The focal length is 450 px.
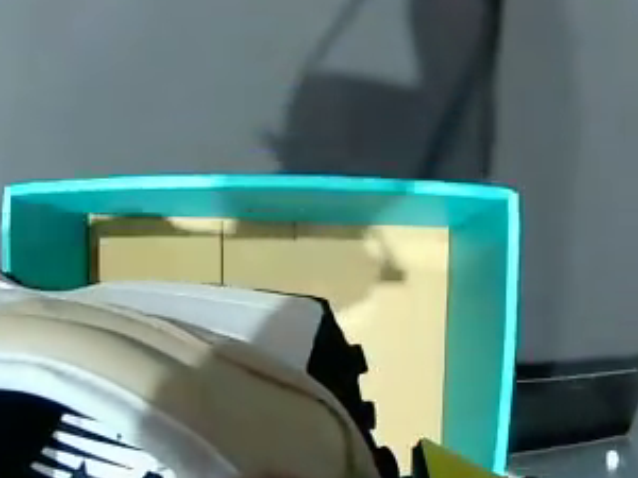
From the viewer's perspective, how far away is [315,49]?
42.6 cm

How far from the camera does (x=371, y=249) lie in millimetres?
418

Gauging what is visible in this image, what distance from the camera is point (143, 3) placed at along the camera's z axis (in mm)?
425

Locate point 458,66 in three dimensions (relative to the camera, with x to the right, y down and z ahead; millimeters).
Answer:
(137, -182, 428)

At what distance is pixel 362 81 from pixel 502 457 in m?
0.359

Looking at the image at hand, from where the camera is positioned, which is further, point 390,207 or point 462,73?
point 462,73

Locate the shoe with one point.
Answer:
(75, 470)

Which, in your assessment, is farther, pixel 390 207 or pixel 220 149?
pixel 220 149

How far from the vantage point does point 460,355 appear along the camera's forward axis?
37.4 centimetres

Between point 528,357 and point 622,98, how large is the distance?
1.088 ft

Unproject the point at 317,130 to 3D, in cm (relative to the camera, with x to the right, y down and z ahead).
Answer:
(-0.3, -10.4, 42.4)

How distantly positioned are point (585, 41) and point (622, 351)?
0.377 m

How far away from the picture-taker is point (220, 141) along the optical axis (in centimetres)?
42.2

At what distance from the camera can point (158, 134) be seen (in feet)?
1.384

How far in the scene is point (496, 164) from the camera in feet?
1.397

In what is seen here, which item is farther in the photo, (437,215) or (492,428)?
(437,215)

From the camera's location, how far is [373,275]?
418mm

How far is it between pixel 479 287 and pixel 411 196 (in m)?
0.101
